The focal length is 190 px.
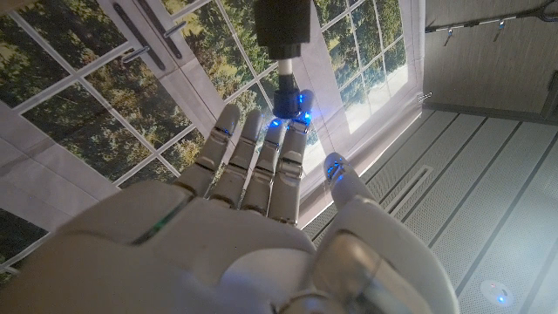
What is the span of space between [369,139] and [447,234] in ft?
2.698

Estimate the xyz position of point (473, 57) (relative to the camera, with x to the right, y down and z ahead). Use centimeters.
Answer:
(150.3, -77.6, 153.1)

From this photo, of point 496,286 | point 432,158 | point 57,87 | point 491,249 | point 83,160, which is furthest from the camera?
point 432,158

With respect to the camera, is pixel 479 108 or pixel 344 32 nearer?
pixel 344 32

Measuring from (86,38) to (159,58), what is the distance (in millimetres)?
117

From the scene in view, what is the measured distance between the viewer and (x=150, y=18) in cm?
40.8

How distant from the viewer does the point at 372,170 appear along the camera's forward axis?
1.688m

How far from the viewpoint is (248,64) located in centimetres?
53.9

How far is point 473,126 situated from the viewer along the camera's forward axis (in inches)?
64.64

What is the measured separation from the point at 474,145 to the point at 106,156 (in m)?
2.180

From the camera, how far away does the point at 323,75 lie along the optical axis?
67.1 centimetres

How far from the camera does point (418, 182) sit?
1.466 m

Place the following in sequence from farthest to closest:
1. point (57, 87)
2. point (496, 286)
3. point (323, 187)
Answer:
point (496, 286), point (323, 187), point (57, 87)

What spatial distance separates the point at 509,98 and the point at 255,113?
7.497 ft

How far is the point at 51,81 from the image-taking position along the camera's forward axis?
36.9 cm

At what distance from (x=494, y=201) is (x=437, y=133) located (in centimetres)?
69.7

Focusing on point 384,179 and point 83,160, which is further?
point 384,179

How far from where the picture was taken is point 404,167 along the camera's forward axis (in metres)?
1.602

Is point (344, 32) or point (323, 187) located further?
point (323, 187)

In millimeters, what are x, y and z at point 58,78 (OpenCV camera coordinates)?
(-427, -152, 372)

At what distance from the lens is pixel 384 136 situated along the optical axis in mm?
937

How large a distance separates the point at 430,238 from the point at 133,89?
5.124 feet

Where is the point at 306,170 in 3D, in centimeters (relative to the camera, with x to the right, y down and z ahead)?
(9.5, 2.4, 77.4)
